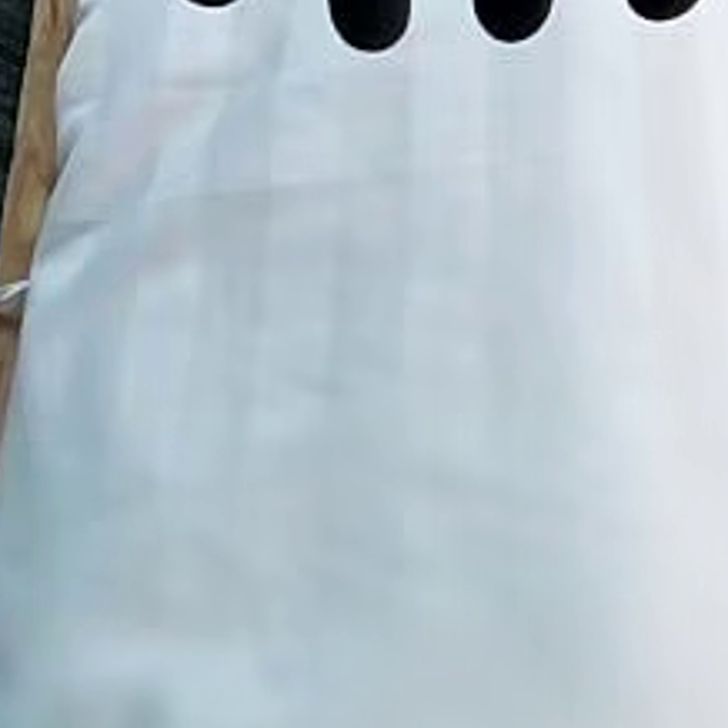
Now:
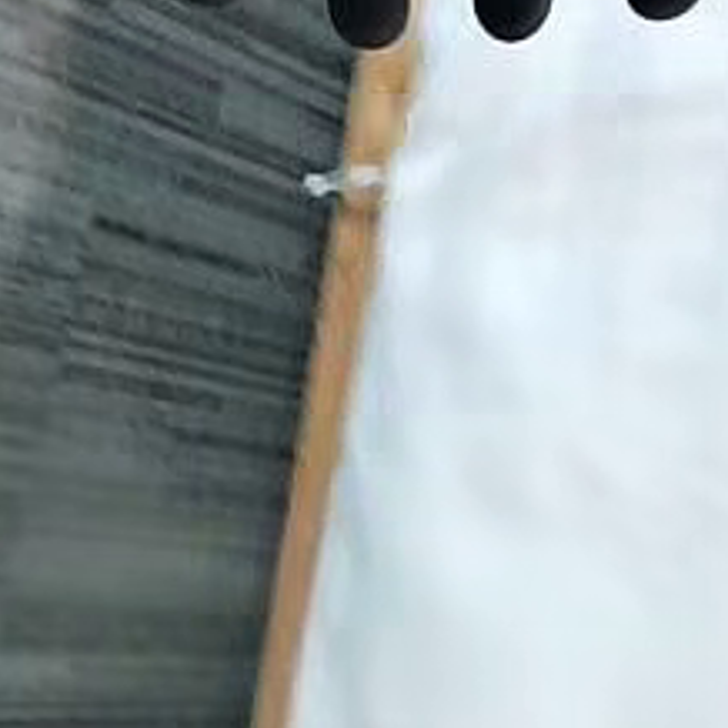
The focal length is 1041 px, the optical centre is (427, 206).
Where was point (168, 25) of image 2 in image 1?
out of view
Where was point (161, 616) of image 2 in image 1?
out of view
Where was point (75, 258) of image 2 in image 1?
out of view
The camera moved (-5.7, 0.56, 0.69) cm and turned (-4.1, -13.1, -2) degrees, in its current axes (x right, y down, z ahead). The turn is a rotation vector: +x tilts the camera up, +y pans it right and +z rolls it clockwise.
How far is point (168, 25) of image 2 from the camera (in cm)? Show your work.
Match in image 1: out of view, so can't triangulate
Depth: about 80.9 cm
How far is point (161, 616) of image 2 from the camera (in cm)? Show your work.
Match in image 1: out of view, so can't triangulate
Depth: about 79.9 cm
